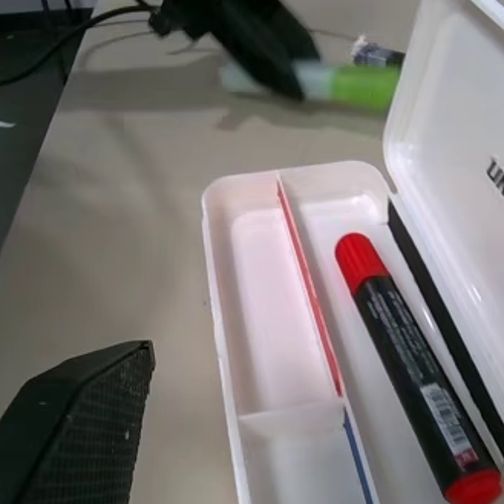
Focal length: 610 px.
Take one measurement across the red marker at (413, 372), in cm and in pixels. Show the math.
Physical span: about 1.6 cm
Opposite edges: (392, 383), (437, 360)
Span in the image = sqrt((437 - 392)^2 + (383 - 360)^2) = 51 px
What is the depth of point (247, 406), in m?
0.192
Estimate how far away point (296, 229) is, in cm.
24.6
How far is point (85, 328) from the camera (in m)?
0.216
